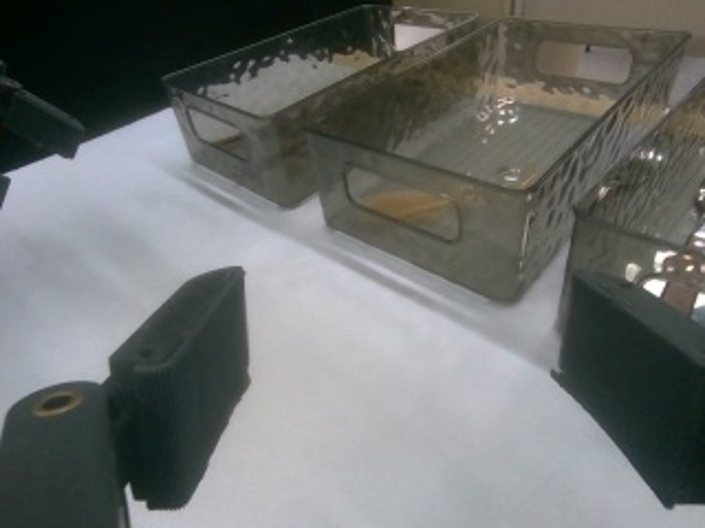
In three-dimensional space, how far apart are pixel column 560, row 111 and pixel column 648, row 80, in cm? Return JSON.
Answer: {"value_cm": 13.4}
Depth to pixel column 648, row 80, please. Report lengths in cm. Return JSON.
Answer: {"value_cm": 30.6}
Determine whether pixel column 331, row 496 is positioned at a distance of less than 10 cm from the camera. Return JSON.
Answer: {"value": false}
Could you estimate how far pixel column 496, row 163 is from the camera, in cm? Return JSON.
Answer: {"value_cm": 38.1}
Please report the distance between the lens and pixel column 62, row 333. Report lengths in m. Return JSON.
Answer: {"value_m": 0.296}
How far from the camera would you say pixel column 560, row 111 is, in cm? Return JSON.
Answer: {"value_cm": 43.9}
